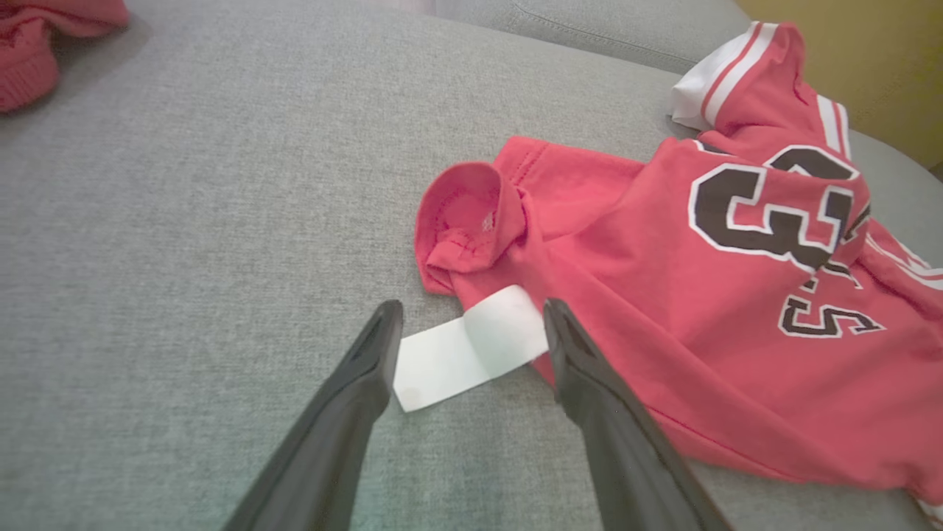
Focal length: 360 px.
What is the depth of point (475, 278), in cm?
14.1
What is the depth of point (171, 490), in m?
0.097
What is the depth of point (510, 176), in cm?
17.7
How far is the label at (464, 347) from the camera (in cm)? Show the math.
Physical size ~ 2.6 cm
Edges: (451, 320), (482, 384)
Size in pixels = sqrt((482 - 451)**2 + (384 - 320)**2) = 71 px
Distance from the camera = focal length * physical size / size in pixels = 360 * 2.6 / 71 = 13.2 cm
